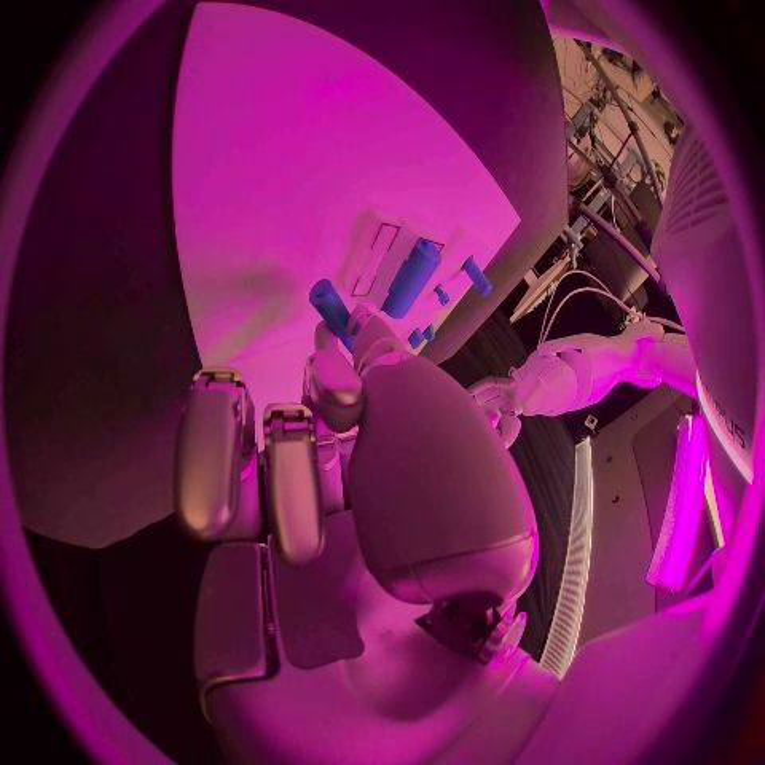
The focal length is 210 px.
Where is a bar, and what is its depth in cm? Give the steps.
Pixel: (411, 279)
Endpoints: (399, 270), (423, 286)
Apparent size = √((423 − 399)² + (286 − 270)²) = 29 px
Real size ≈ 2.3 cm
Distance = focal length × real size ÷ apparent size = 210 × 2.3 ÷ 29 = 16.7 cm
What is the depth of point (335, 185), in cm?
9.6
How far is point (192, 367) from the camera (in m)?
0.12
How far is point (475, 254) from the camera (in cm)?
25.2
